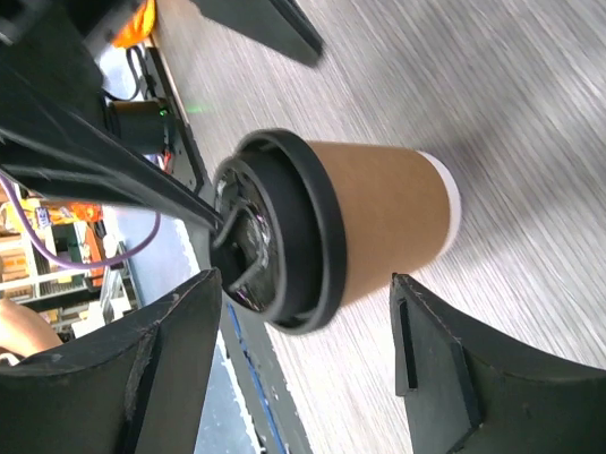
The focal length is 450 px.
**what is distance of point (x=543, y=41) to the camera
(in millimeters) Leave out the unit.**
173

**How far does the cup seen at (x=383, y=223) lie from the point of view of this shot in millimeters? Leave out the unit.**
178

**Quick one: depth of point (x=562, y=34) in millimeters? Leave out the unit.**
167

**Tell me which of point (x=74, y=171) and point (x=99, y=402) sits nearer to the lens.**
point (x=99, y=402)

